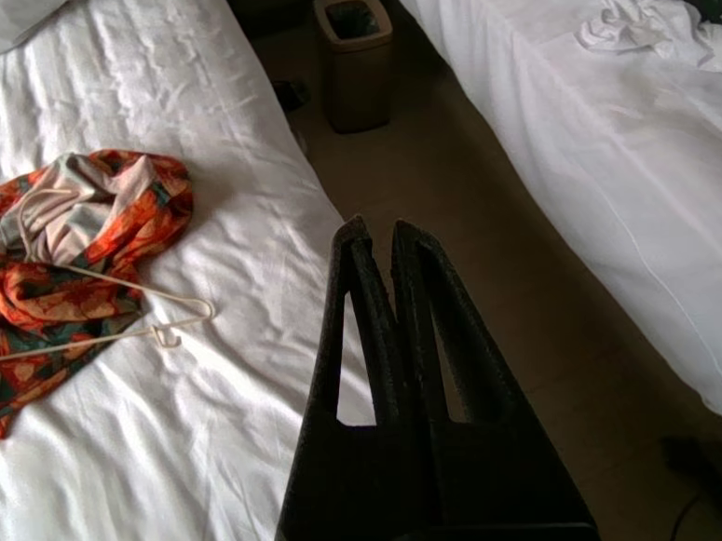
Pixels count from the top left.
Which is the more distant of the surface at (503, 47) and the surface at (715, 208)? Use a full sentence. -> Of the surface at (503, 47) and the surface at (715, 208), the more remote from the camera is the surface at (503, 47).
Next, the distance between the surface at (300, 360) and the surface at (594, 310). Use a full sentence. -> The straight-line distance between the surface at (300, 360) and the surface at (594, 310) is 0.922 m.
What depth would a depth sensor at the camera report for the surface at (197, 356)? Use a full sentence. -> From the lens, the surface at (197, 356) is about 0.659 m away.
Depth estimate for the surface at (300, 360), please. Use a full sentence. -> The camera's distance to the surface at (300, 360) comes out to 0.652 m.
Say which is more distant from the camera: the surface at (685, 289) or the surface at (594, 310). Use a full sentence. -> Of the surface at (685, 289) and the surface at (594, 310), the one sitting further away is the surface at (594, 310).
Can you tell if the surface at (145, 491) is more than 0.31 m away from the camera? (yes/no) -> yes
